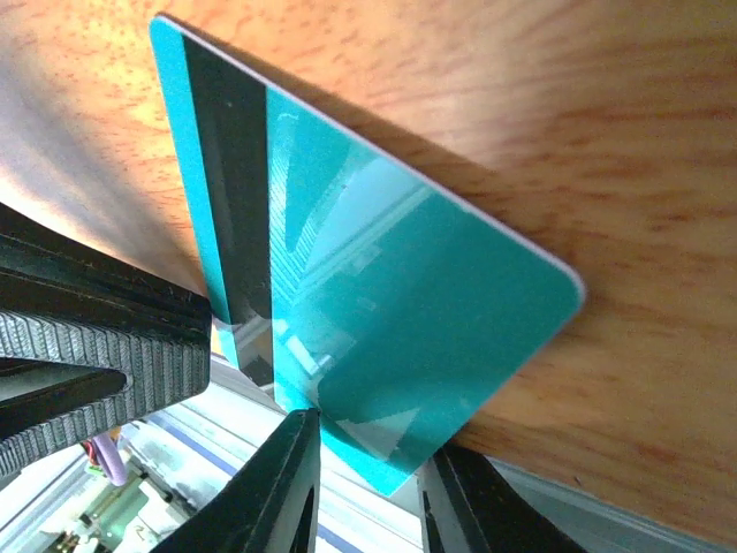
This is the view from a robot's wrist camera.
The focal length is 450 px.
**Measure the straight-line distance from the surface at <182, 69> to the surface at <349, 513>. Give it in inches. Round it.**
It comes to 5 in.

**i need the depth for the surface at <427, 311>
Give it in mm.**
Maybe 53 mm.

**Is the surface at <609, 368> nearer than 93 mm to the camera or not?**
Yes.

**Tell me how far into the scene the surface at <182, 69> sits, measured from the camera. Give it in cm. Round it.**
Close to 5 cm.

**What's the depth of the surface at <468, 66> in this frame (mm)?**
The depth is 34 mm.

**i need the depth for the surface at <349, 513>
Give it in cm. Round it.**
The depth is 14 cm.

